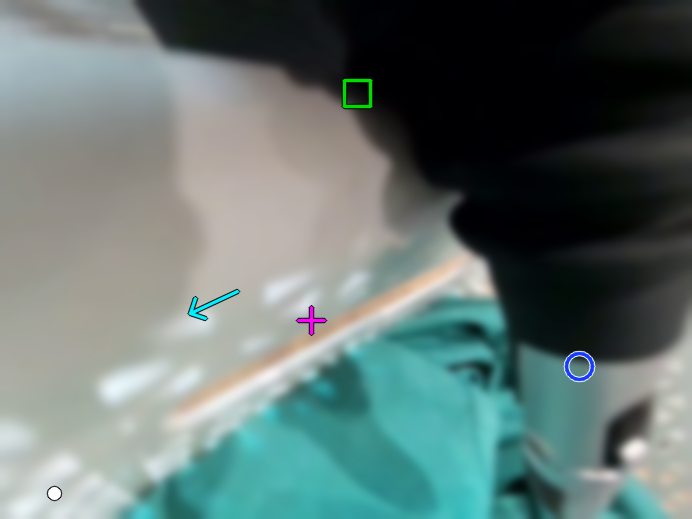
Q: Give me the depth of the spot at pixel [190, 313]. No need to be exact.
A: Depth: 7cm.
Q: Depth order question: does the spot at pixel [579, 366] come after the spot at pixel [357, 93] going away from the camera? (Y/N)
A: Y
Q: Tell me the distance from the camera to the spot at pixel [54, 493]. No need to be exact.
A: It's roughly 9cm from the lens.
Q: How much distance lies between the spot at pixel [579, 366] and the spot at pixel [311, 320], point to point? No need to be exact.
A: roughly 7cm
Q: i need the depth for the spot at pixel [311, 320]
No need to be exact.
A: Somewhere near 10cm.
